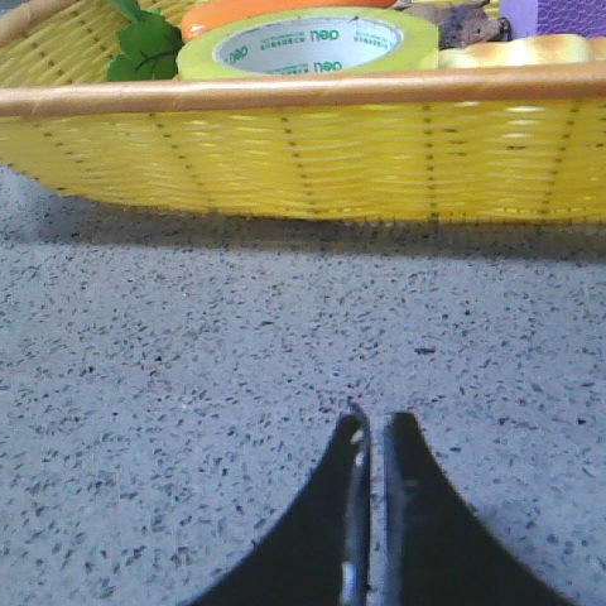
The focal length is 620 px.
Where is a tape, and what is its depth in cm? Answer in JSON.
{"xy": [306, 41], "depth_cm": 30.5}
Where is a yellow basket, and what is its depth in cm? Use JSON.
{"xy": [365, 144], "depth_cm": 20.3}
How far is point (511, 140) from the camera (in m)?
0.192
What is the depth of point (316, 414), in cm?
17.9
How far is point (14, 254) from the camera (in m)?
0.257
